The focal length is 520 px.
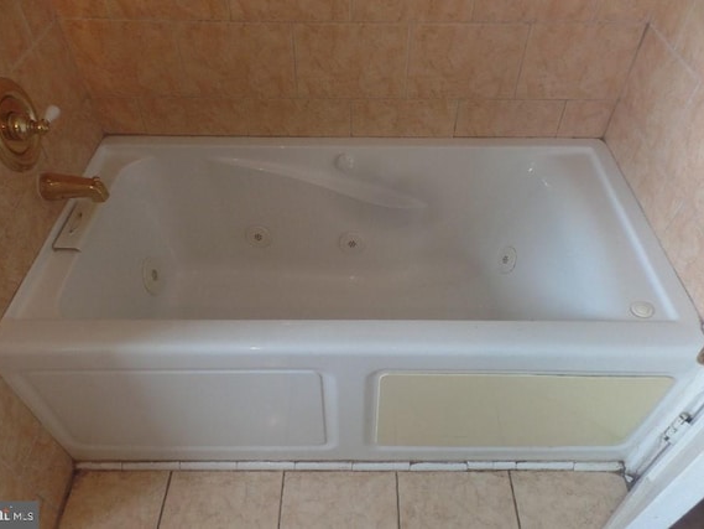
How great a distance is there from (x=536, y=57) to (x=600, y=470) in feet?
3.64

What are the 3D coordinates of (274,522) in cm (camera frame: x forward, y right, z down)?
(128, -19, 64)

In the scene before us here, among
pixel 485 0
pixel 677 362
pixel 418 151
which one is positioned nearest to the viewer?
pixel 677 362

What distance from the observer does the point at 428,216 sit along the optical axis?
1.65 m

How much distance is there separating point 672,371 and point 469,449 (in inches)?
20.4

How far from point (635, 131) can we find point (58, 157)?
4.93 ft

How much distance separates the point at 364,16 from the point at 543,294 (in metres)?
0.86

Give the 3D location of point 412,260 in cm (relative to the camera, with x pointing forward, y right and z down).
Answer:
(172, 20, -1)

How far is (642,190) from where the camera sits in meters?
1.32

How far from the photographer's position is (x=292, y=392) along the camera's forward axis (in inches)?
45.4

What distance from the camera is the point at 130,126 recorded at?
5.05 feet

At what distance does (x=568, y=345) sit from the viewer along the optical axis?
41.2 inches

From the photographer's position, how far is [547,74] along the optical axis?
142 cm

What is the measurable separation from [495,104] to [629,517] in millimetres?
1076

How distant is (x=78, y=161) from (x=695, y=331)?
1554 millimetres

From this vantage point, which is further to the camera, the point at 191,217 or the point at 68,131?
the point at 191,217

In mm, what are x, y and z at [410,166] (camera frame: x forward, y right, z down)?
(1562, 175, -295)

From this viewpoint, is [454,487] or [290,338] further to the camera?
[454,487]

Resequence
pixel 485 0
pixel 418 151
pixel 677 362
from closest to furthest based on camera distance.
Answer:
pixel 677 362, pixel 485 0, pixel 418 151

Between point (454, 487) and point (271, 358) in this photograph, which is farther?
point (454, 487)

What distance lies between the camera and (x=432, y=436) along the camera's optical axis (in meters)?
1.29

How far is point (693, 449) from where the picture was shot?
2.74ft

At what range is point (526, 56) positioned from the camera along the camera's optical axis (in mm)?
1382
